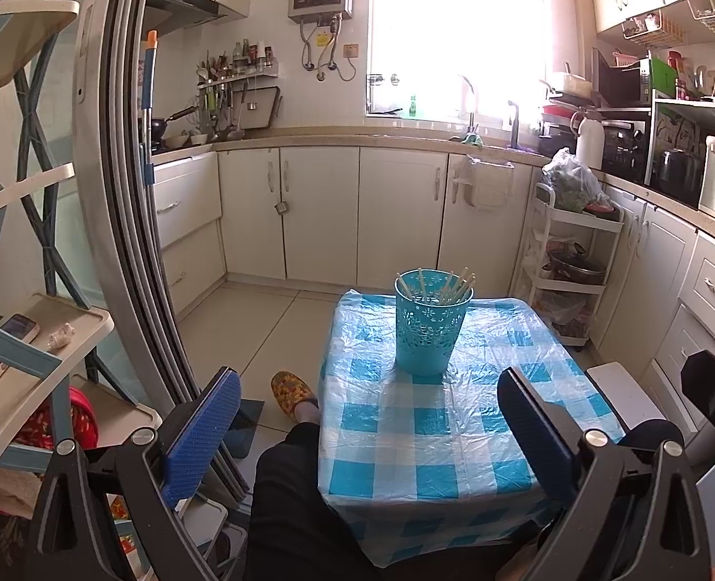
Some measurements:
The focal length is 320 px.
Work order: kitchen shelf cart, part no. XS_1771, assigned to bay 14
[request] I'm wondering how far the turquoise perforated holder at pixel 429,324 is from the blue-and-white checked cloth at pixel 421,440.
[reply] 18.0 cm
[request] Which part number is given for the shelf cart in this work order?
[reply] XS_1771
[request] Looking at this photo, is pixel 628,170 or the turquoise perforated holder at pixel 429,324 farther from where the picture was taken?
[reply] Pixel 628,170
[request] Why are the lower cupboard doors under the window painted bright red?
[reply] They aren't red; the cupboard doors under the window are white.
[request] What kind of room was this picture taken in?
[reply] It was taken in a home kitchen.
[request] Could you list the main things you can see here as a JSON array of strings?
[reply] ["perforated basket", "sticks", "table", "tablecloth", "cupboards", "countertop", "faucet", "window", "towel", "rolling shelf cart", "plastic bags", "pan", "slipper", "kitchen utensils"]
